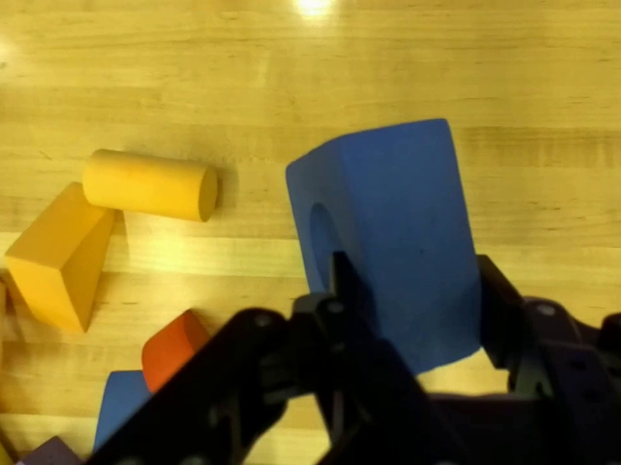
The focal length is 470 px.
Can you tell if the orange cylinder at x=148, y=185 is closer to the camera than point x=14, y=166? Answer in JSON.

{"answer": true}

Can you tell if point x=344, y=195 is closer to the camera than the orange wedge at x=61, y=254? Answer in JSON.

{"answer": true}

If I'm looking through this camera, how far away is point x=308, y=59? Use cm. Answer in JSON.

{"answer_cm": 32.5}

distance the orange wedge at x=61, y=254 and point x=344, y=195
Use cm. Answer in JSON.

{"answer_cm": 22.6}

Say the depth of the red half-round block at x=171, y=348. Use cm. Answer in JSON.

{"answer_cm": 30.4}

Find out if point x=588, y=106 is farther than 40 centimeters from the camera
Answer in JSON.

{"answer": false}

